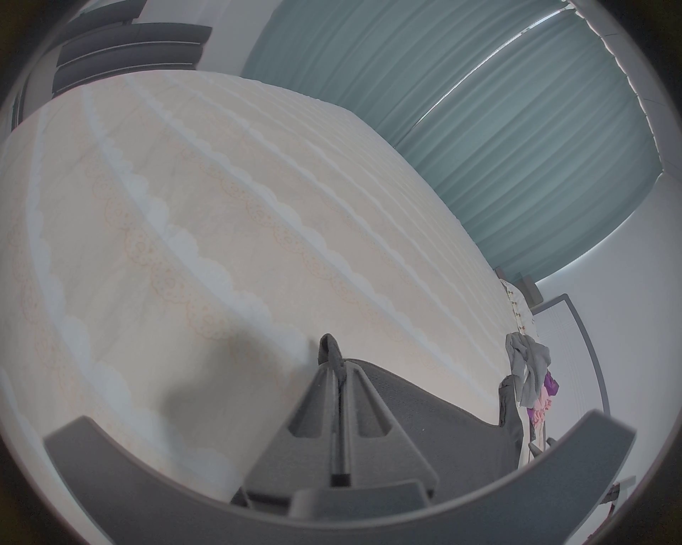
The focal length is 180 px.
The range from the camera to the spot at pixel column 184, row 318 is seven centimetres.
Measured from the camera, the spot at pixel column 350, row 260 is seventeen centimetres away.
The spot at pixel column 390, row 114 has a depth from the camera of one hundred centimetres.
